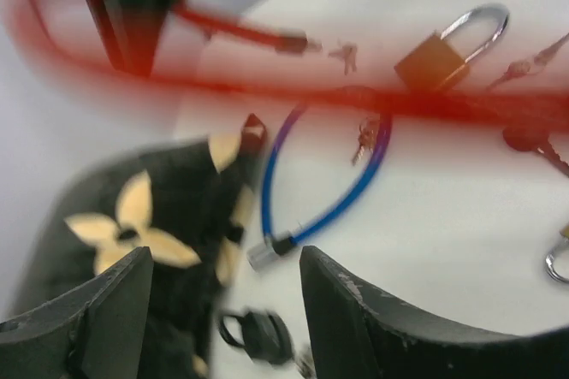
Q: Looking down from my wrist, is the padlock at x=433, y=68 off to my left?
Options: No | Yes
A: No
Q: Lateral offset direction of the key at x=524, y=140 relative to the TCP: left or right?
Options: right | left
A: right
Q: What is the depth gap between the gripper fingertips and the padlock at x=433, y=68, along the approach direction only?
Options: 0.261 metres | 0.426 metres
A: 0.261 metres
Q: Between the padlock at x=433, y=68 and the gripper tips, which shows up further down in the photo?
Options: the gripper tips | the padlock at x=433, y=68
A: the gripper tips
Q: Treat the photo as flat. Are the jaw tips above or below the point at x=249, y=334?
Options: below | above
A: above
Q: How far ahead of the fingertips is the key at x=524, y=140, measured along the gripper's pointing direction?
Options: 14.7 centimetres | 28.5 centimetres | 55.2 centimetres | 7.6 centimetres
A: 14.7 centimetres
